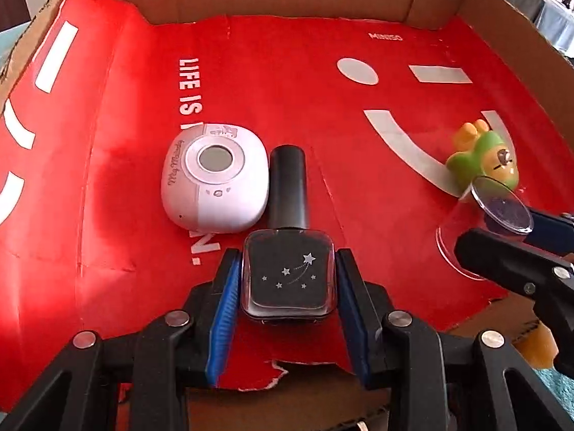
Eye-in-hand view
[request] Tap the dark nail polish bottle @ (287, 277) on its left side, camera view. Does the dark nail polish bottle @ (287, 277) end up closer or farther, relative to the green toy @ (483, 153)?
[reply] closer
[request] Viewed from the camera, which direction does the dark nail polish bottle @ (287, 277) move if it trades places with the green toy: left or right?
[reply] right
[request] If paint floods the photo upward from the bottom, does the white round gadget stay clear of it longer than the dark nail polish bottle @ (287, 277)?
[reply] yes
